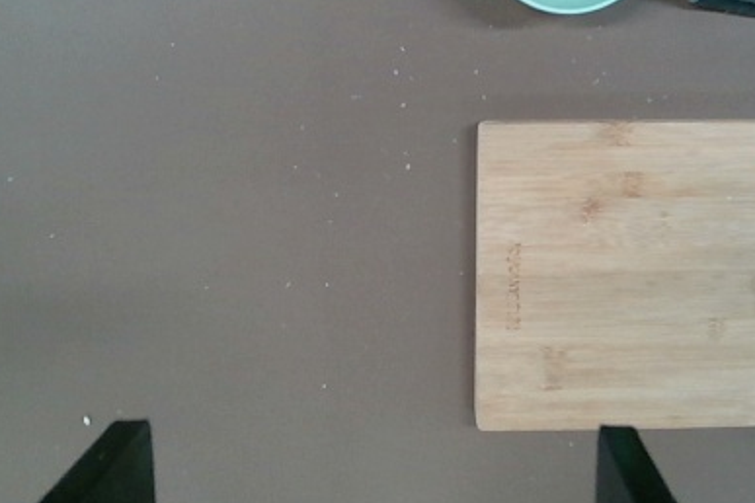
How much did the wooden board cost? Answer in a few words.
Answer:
Can't tell from the photo.
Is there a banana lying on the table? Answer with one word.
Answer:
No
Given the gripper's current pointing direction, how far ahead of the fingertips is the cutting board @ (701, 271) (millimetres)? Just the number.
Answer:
380
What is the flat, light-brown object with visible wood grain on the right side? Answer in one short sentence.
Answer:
It is a wooden cutting board.
